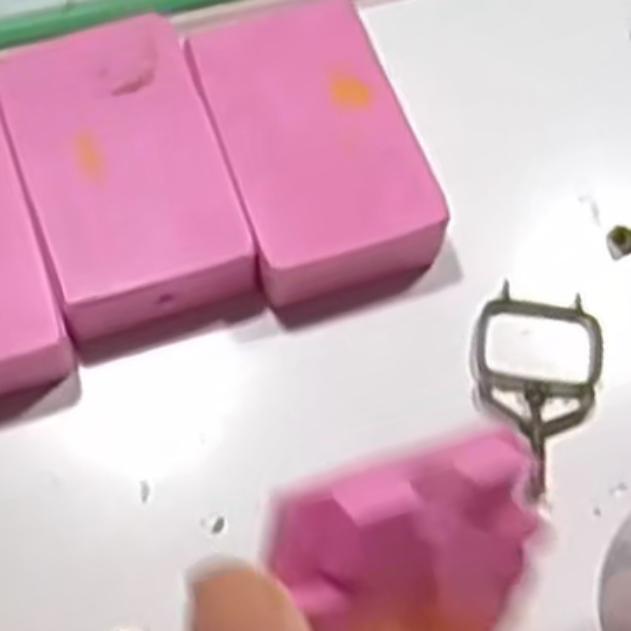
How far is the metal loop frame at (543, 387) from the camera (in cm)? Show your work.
Endpoints: (577, 295), (535, 499)
True size ≈ 4.7 cm
Size in pixels = √((577 − 535)² + (499 − 295)²) = 208 px
Focal length ≈ 1190 px
Depth = focal length × true size ÷ size in pixels = 1190 × 4.7 ÷ 208 = 26.9 cm
